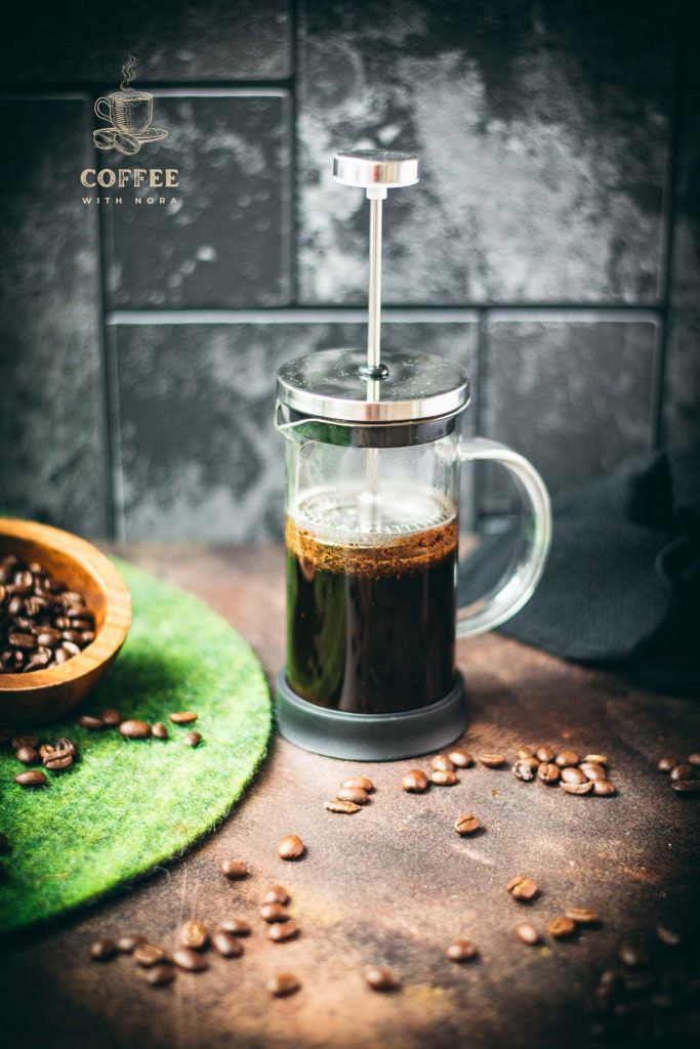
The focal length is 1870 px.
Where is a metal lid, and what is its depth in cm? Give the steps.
Position in the image: (372, 397)
Opposite edges: (277, 385), (468, 389)
Size in pixels = sqrt((468 - 277)**2 + (389 - 385)**2) = 191 px
True size ~ 7.7 cm
Depth = focal length * true size / size in pixels = 1870 * 7.7 / 191 = 75.4 cm
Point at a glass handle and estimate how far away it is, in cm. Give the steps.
Position in the image: (524, 547)
Opposite edges: (503, 622), (518, 454)
Size in pixels = sqrt((518 - 503)**2 + (622 - 454)**2) = 169 px
True size ~ 7.3 cm
Depth = focal length * true size / size in pixels = 1870 * 7.3 / 169 = 80.8 cm
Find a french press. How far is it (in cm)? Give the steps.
Position in the image: (384, 532)
Opposite edges: (384, 155), (384, 758)
Size in pixels = 758 - 155 = 603 px
True size ~ 25.2 cm
Depth = focal length * true size / size in pixels = 1870 * 25.2 / 603 = 78.1 cm
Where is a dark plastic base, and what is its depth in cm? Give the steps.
Position in the image: (369, 727)
Opposite edges: (277, 725), (464, 727)
Size in pixels = sqrt((464 - 277)**2 + (727 - 725)**2) = 187 px
True size ~ 7.9 cm
Depth = focal length * true size / size in pixels = 1870 * 7.9 / 187 = 79.0 cm
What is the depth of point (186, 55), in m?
0.926
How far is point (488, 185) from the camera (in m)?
0.953
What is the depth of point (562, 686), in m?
0.856
